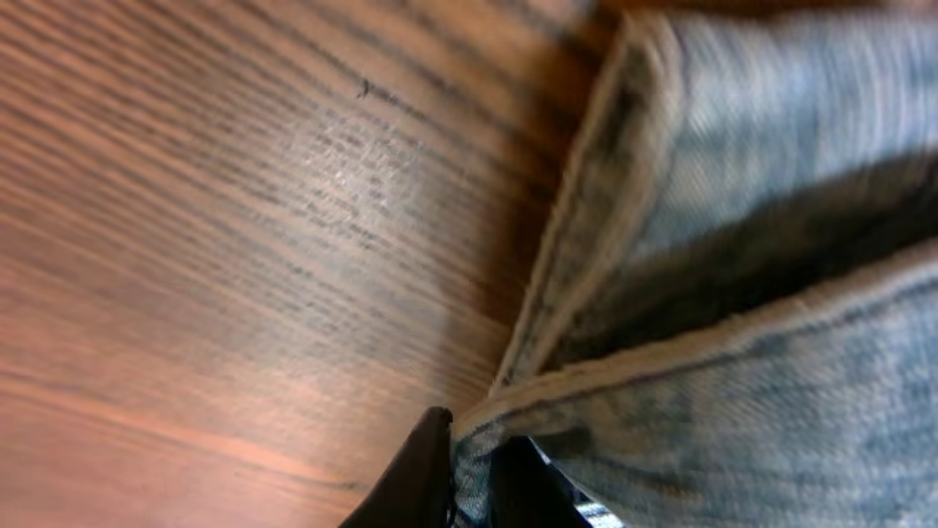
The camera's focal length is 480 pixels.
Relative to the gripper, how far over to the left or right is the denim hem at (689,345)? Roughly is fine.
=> For the fingers to line up with the denim hem at (689,345), the hand should shift 4 cm to the right.
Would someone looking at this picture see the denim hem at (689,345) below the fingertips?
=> No.
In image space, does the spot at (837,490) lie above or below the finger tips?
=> In the image, the spot at (837,490) is below the finger tips.
